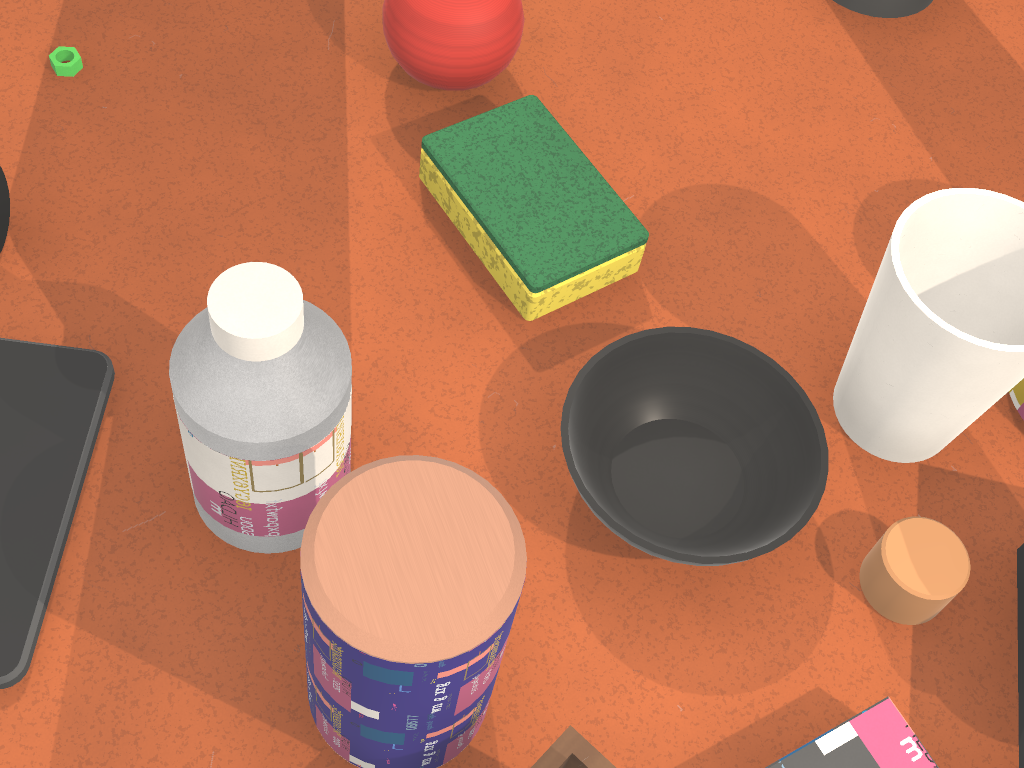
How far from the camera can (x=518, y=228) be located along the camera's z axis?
569mm

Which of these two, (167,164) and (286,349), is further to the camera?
(167,164)

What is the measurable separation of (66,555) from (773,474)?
0.28m

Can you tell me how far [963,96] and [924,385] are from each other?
249mm

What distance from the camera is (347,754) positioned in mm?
455

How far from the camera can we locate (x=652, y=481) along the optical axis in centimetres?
53.6

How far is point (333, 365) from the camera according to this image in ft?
1.45

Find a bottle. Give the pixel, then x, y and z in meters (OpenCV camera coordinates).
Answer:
(262,407), at (-0.081, 0.008, 0.428)

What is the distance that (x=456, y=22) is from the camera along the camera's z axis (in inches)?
23.46

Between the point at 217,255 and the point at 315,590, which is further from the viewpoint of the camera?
the point at 217,255

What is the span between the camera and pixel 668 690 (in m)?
0.49

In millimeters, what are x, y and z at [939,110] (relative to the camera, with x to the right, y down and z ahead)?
(220, -141, 676)

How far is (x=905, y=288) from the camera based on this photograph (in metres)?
0.48

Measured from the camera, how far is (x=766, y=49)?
0.69 metres

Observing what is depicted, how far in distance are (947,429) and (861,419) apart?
0.04 metres

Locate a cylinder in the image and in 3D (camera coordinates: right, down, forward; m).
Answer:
[914, 570], at (0.154, 0.071, 0.501)

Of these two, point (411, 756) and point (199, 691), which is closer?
point (411, 756)

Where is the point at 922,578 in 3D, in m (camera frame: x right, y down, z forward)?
(0.156, 0.074, 0.499)

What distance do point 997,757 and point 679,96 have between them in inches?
13.57
